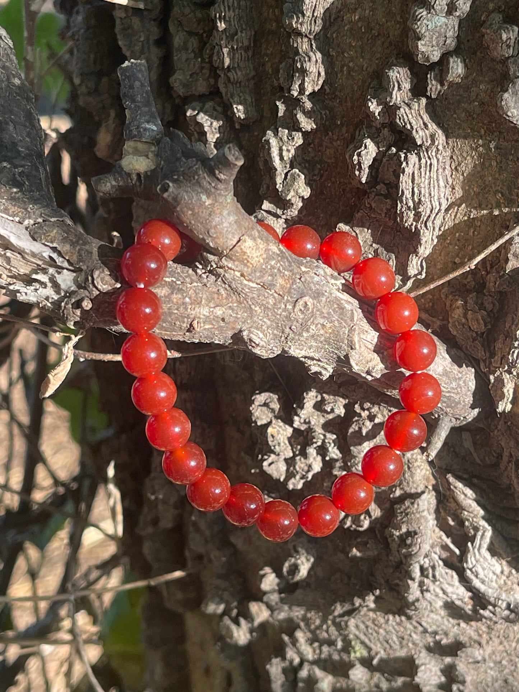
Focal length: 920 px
**What's the actual width across the beaded bracelet at pixel (177, 423) in cm?**
6.5 cm.

